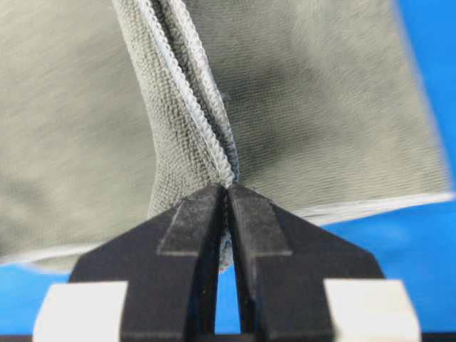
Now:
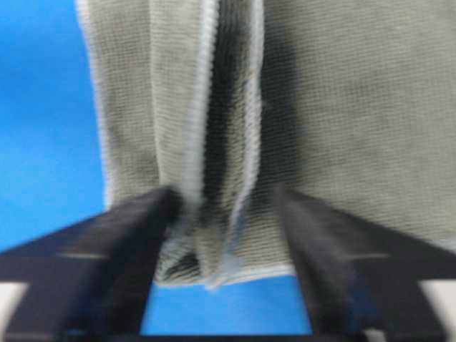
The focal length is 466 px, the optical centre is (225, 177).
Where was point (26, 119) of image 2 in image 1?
out of view
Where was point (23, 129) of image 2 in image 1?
out of view
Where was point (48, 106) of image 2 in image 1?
out of view
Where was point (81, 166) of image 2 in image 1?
out of view
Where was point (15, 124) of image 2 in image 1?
out of view
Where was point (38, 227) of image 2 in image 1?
out of view
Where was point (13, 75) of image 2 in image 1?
out of view
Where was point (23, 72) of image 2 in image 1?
out of view
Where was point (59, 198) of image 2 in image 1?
out of view
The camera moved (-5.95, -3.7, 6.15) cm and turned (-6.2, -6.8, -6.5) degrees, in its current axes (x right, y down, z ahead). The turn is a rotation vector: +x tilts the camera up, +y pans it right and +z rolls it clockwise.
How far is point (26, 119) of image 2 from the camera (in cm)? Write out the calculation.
In image 1: out of view, so can't triangulate
Depth ≈ 20.6 cm
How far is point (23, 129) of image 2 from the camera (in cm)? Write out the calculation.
In image 1: out of view, so can't triangulate
Depth ≈ 20.7 cm
